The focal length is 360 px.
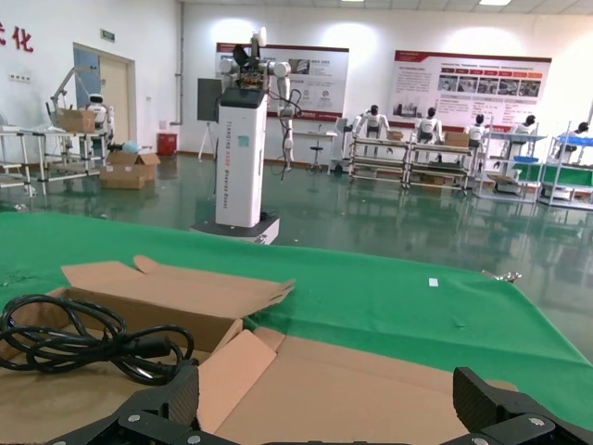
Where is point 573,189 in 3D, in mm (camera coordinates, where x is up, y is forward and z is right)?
(501, 5118, 3916)

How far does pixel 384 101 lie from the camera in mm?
6263

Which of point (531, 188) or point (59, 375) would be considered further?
point (531, 188)

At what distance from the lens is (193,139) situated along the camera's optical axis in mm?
7050

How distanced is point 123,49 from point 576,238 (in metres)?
6.818

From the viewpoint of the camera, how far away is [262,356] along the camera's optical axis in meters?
0.415

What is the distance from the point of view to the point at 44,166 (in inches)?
177.27

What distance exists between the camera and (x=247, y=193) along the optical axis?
2.590 metres

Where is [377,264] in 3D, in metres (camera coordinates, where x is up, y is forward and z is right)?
(-0.083, 0.755, 0.164)

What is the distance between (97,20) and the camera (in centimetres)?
533.2

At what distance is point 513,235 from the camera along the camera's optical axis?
3.822 meters

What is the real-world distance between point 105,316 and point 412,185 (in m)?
5.882

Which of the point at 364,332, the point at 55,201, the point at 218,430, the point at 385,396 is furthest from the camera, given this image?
the point at 55,201

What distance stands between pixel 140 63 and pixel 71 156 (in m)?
2.192

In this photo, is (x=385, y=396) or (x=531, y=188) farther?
(x=531, y=188)

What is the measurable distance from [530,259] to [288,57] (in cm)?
499.2

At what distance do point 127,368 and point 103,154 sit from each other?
542.9cm

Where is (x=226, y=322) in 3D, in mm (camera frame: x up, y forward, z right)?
(-118, 439, -87)

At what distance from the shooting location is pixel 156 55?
6.396 meters

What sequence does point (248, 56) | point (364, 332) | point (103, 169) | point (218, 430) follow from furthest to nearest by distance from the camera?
1. point (103, 169)
2. point (248, 56)
3. point (364, 332)
4. point (218, 430)

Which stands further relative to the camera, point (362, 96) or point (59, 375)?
point (362, 96)

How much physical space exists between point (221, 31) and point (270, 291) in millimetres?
7039

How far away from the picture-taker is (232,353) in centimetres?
37.3
